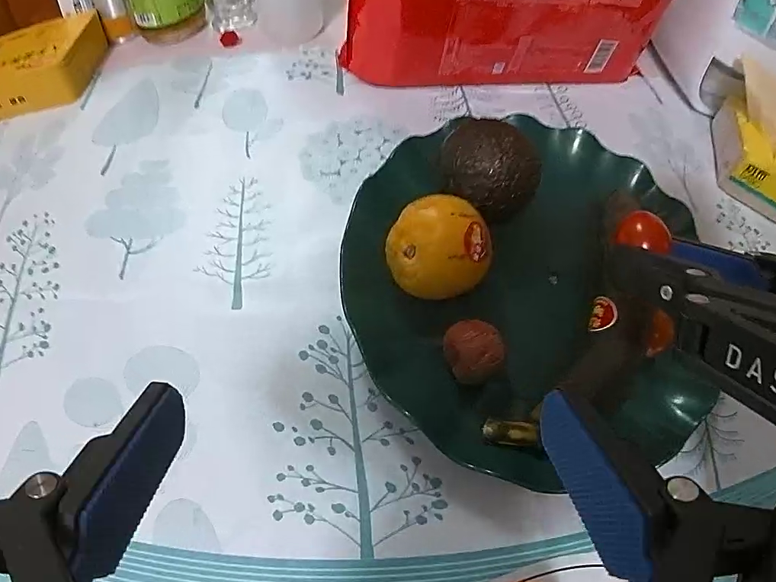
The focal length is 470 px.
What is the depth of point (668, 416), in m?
0.203
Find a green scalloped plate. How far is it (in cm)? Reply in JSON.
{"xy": [540, 286], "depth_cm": 25.6}
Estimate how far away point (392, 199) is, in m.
0.270
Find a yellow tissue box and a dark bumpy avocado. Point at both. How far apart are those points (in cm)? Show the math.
Yellow tissue box: pixel (31, 69), depth: about 32.1 cm
Dark bumpy avocado: pixel (489, 162), depth: about 24.0 cm
Offset in the image plane: about 38.3 cm
Depth offset = 32.1 - 24.0 = 8.1 cm
Total distance = sqrt(offset in the image plane^2 + depth offset^2) = sqrt(38.3^2 + 8.1^2) = 39.1 cm
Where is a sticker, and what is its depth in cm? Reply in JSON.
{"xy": [603, 317], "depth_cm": 20.5}
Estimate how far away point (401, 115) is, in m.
0.341
